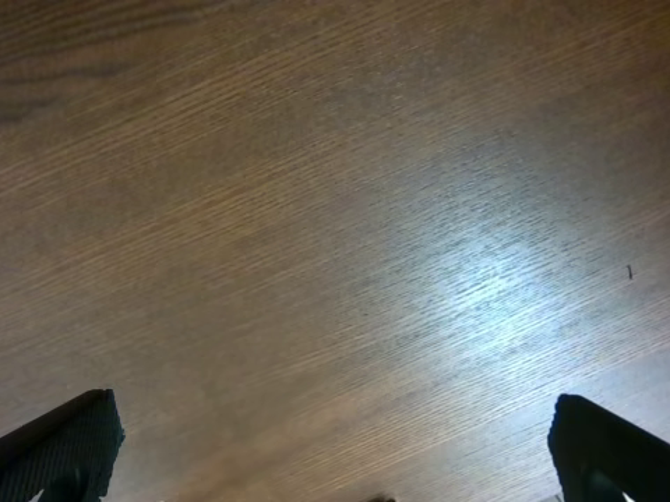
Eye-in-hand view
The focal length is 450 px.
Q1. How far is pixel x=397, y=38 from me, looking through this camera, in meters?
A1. 0.220 meters

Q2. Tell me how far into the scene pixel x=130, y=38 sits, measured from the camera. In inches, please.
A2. 8.2 inches

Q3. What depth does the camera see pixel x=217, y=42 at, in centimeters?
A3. 21.2 centimeters

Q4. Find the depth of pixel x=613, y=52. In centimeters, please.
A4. 23.4 centimeters

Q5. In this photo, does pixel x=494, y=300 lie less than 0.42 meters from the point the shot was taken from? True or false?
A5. true

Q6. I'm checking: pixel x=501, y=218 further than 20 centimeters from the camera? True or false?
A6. true

